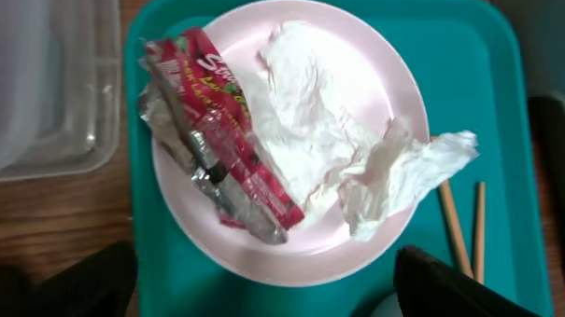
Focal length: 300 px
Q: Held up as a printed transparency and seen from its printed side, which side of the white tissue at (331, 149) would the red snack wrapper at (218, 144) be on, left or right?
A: left
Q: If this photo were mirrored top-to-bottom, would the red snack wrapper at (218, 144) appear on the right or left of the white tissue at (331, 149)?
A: left
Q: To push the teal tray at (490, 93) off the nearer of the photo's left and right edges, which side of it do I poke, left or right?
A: left
